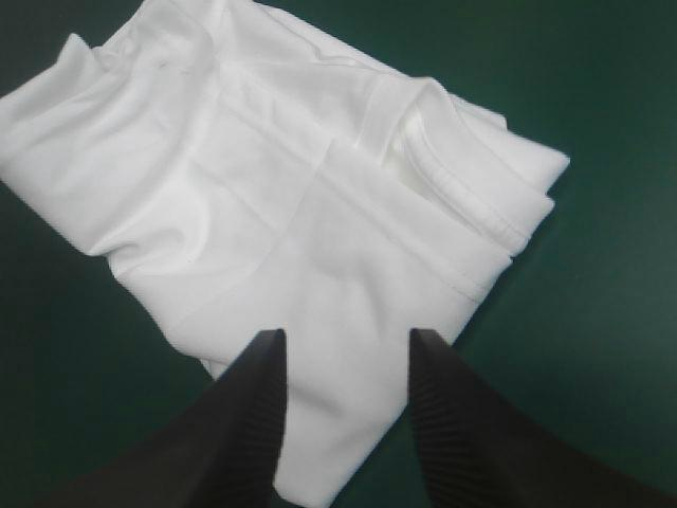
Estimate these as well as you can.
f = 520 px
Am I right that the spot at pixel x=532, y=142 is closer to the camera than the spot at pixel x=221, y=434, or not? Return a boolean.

false

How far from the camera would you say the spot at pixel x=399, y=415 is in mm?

~218 mm

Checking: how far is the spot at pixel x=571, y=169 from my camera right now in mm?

~213 mm

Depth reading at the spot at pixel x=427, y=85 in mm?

~231 mm

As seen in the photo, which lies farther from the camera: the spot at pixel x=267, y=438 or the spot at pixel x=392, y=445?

the spot at pixel x=392, y=445

